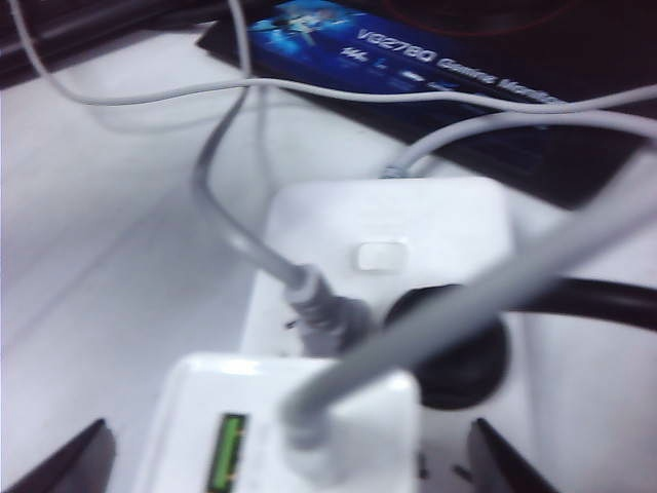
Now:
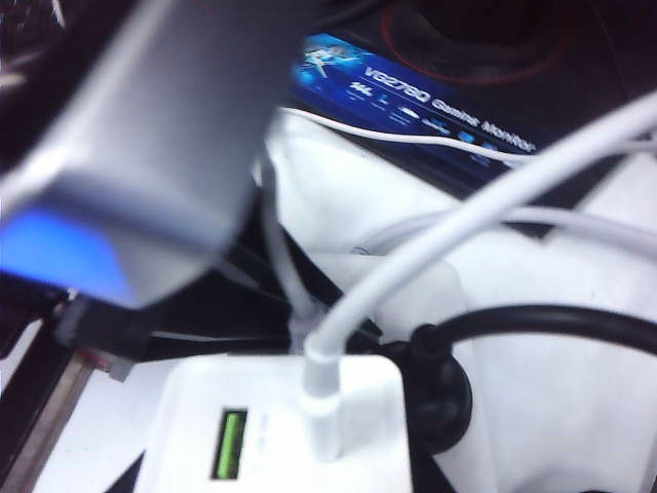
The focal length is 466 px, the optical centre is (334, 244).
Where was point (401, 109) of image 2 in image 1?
[403, 72]
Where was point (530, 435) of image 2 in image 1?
[584, 456]
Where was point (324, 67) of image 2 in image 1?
[312, 34]
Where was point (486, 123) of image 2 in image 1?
[504, 81]
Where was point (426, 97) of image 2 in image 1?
[431, 56]
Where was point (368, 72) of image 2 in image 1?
[361, 35]
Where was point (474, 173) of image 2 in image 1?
[494, 140]
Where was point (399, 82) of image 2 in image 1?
[399, 42]
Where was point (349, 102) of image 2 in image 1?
[342, 70]
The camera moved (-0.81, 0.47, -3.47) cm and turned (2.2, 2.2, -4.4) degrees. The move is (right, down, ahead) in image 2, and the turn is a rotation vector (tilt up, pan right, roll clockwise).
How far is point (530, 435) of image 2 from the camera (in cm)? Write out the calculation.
In image 1: (584, 456)
Lens distortion: small
Corrected for the turn = (584, 456) rotated by (-2.2, -2.2, 4.4) degrees = (548, 492)
Parallax in y = 492 - 435 = 57 px
Pixels from centre = 492 - 244 = 248 px
Depth = (focal length · move down - pixels from centre · move ahead) / parallax = (466 · 0.47 - 248 · (-3.47)) / 57 = (219.02 - (-860.56)) / 57 = 1079.58 / 57 = 18.9 cm
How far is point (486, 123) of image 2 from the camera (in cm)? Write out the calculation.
In image 1: (504, 81)
Lens distortion: small
Corrected for the turn = (504, 81) rotated by (-2.2, -2.2, 4.4) degrees = (493, 115)
Parallax in y = 115 - 123 = -8 px, too small to triangulate
Depth by eye ≈ 27.4 cm
